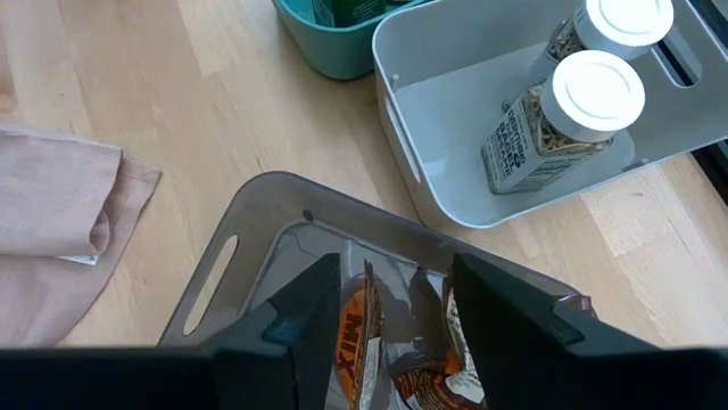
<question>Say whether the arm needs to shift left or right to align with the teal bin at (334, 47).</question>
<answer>left</answer>
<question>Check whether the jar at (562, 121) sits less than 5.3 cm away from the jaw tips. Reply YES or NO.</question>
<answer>NO</answer>
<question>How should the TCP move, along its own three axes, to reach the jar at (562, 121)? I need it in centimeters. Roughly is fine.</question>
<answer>9 cm to the right, then 3 cm up, then 9 cm forward</answer>
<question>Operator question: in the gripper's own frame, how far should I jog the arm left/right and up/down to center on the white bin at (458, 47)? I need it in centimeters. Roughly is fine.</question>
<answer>6 cm to the right, then 7 cm up</answer>
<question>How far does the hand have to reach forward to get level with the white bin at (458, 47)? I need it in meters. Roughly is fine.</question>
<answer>0.20 m</answer>
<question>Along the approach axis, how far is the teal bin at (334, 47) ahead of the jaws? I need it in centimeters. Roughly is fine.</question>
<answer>17 cm</answer>
